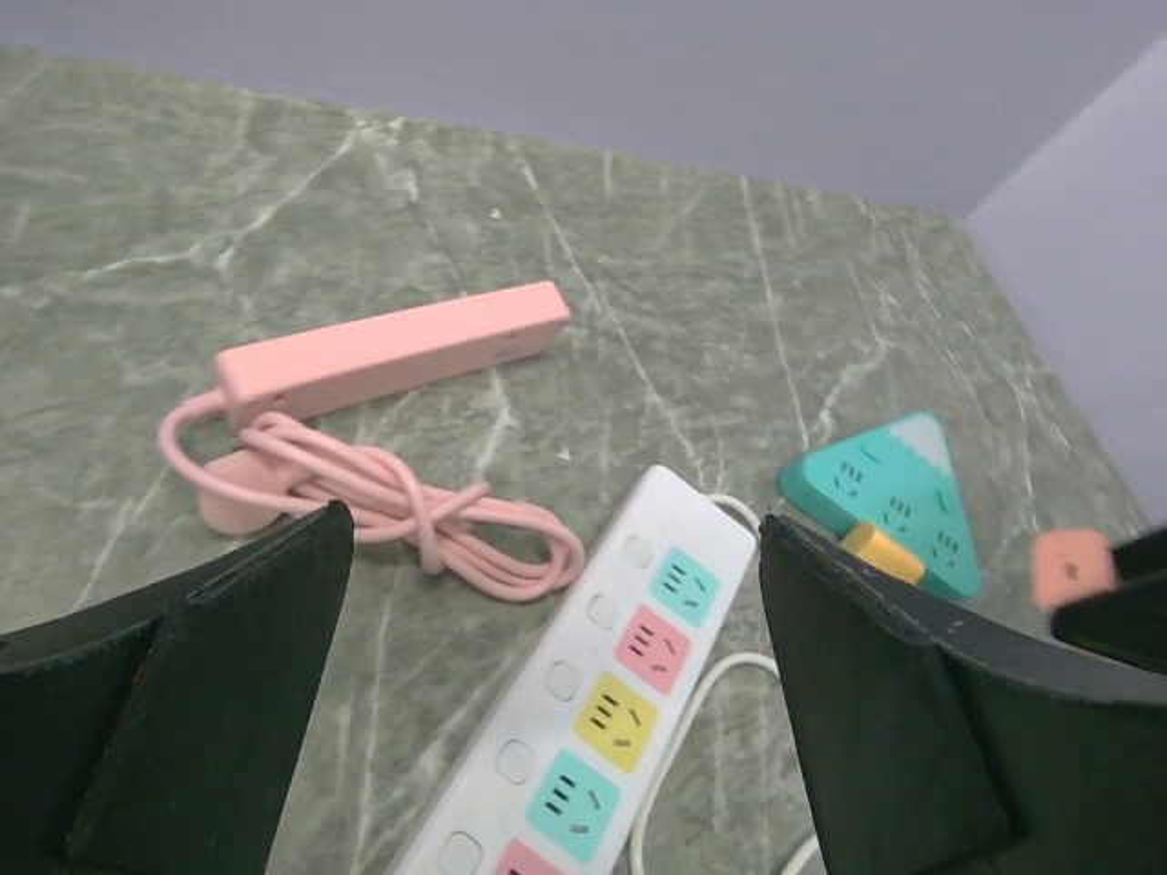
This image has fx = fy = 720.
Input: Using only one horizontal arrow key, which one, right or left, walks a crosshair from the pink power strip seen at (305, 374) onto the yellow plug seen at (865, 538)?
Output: right
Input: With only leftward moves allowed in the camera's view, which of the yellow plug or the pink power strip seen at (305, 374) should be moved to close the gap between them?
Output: the yellow plug
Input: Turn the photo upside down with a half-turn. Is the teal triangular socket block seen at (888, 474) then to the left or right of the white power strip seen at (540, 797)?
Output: left
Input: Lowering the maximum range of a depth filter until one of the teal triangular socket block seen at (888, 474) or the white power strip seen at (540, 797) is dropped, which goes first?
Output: the teal triangular socket block
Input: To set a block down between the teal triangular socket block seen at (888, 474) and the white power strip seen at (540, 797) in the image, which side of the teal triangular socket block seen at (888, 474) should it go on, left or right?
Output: left
